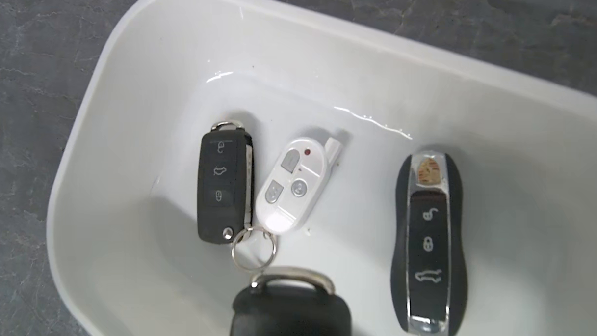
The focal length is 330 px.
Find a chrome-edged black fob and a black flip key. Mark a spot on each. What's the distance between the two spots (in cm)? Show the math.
Chrome-edged black fob: at (429, 247), depth ~ 14.6 cm
Black flip key: at (224, 189), depth ~ 19.4 cm
Offset across the image ~ 10.3 cm
Depth offset = 19.4 - 14.6 = 4.8 cm
Distance = sqrt(offset across the image**2 + depth offset**2) = sqrt(10.3**2 + 4.8**2) = 11.4 cm
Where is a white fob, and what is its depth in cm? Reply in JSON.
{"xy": [297, 186], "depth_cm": 18.2}
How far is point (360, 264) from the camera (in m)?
0.176
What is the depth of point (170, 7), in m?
0.168
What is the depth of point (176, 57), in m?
0.197
